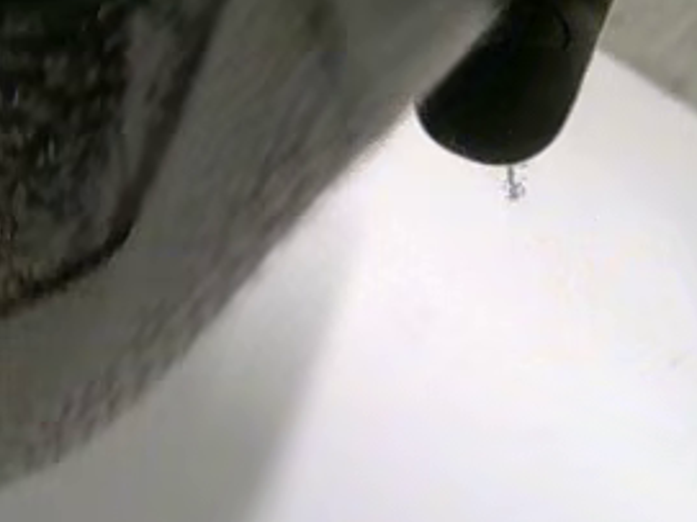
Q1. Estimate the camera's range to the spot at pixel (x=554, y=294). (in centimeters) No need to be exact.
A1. 34 centimeters

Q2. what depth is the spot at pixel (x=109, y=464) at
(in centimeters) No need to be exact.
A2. 19 centimeters

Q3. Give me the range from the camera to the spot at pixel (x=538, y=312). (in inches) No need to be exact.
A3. 13 inches

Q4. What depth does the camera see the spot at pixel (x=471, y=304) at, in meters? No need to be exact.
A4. 0.30 meters

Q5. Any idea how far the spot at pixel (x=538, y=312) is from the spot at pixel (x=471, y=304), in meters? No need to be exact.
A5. 0.03 meters

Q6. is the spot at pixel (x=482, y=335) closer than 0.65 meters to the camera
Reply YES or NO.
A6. YES

